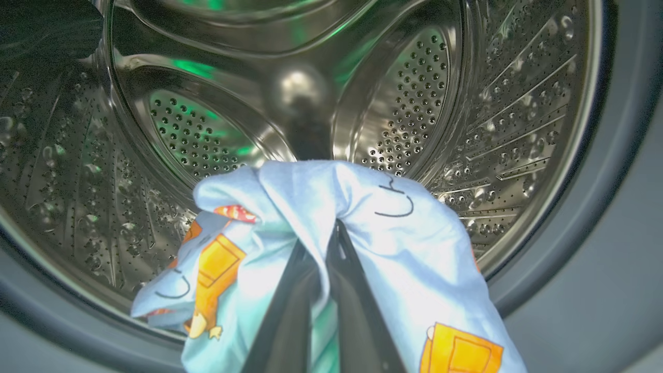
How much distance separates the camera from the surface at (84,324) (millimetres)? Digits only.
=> 141
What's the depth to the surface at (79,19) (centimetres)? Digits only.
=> 20.3
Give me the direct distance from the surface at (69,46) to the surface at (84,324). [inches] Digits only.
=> 9.0
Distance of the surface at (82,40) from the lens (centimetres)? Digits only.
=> 21.5
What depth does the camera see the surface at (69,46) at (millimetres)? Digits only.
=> 207
